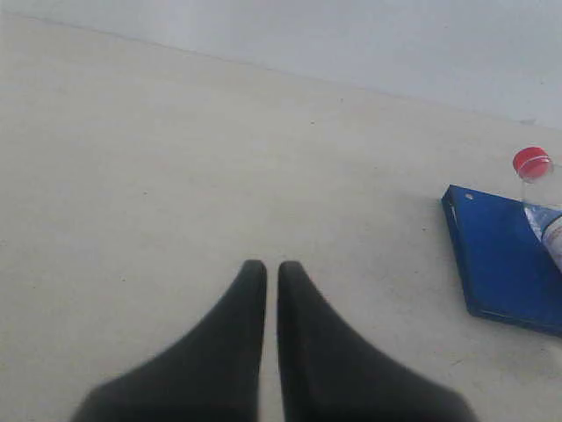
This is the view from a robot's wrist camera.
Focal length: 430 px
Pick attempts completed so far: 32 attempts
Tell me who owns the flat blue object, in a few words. Can't tell from the photo.
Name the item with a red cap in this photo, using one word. Bottle
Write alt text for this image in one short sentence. A clear bottle with a red cap and a flat blue object sit at the right side of a pale tabletop, with dark gripper fingers in front.
Is the binder near (x=500, y=255) out past 0.3 m from the camera? True or false? True.
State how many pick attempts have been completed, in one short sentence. 32 pick attempts have been completed so far.
